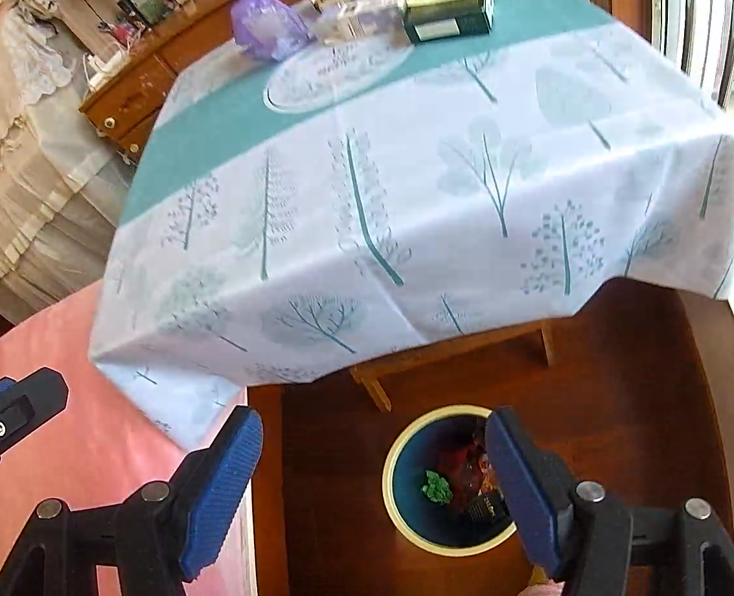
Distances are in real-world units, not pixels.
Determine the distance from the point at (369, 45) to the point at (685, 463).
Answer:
37.8 inches
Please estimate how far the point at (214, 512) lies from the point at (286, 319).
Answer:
10.3 inches
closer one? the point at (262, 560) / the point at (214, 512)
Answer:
The point at (214, 512)
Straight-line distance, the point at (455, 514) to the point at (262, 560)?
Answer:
15.7 inches
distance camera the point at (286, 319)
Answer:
13.1 inches
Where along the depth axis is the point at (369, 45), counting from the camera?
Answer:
16.2 inches
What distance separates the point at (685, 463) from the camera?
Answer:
23.2 inches
